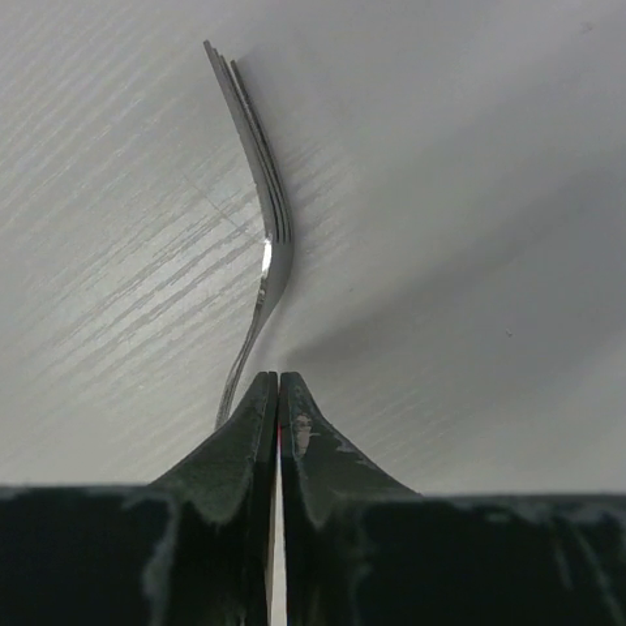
The silver fork located at (258, 155) sideways from the fingers: how far? Report lengths in metres.
Answer: 0.005 to the left
Distance of the silver fork located at (258, 155) from the lens? Report lengths in metres.
Answer: 0.150
